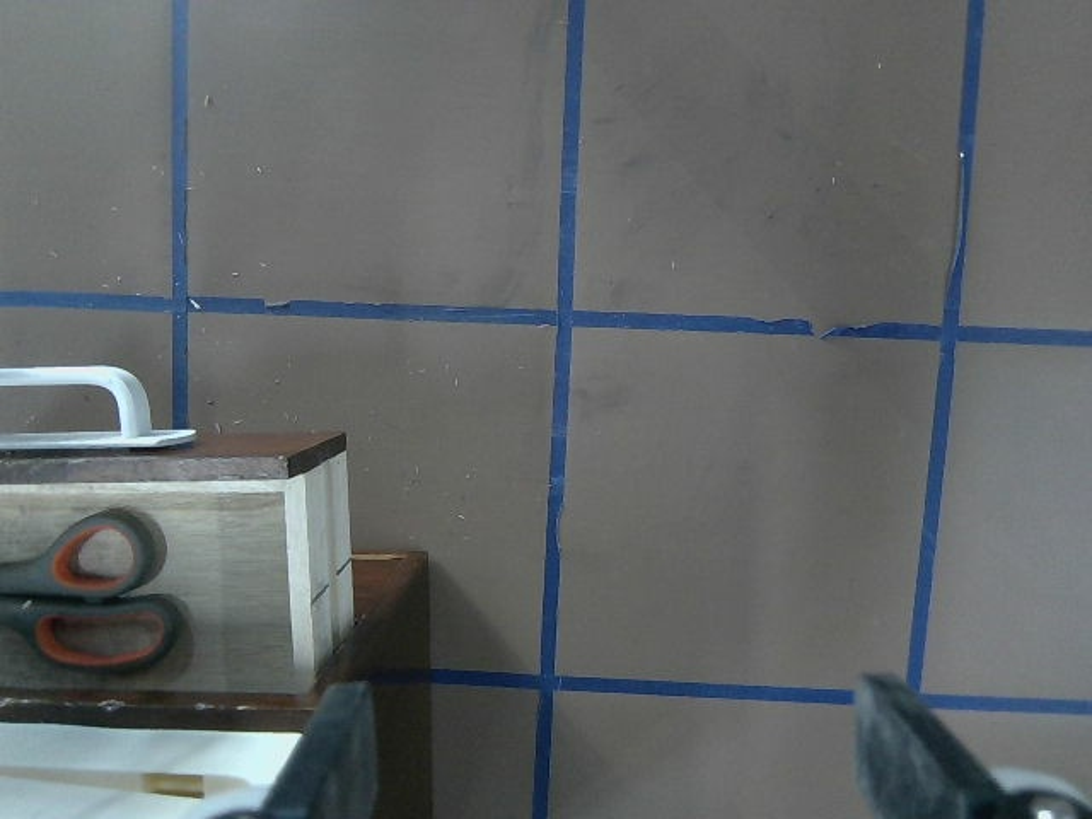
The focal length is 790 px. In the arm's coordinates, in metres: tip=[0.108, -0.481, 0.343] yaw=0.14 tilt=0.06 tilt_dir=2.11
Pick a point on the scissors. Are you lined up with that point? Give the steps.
Scissors: pixel (70, 609)
Where the gripper would land: (587, 477)
Offset right in the image ~ -0.226 m
Offset up in the image ~ -0.031 m
Image right, in the arm's axes = (cos(yaw), sin(yaw)) = (cos(0.14), sin(0.14)) = (0.990, 0.140)
Image up, in the arm's axes = (-sin(yaw), cos(yaw)) = (-0.140, 0.990)
Move = offset right * image right + offset up * image up = -0.226 * (0.990, 0.140) + (-0.031) * (-0.140, 0.990) = (-0.219, -0.062) m
Target = tip + move = (0.108, -0.481) + (-0.219, -0.062) = (-0.111, -0.543) m
Distance to move = sqrt((-0.219)**2 + (-0.062)**2) = 0.228 m
Lined up (within 0.02 m)? 0.228 >= 0.02, so no
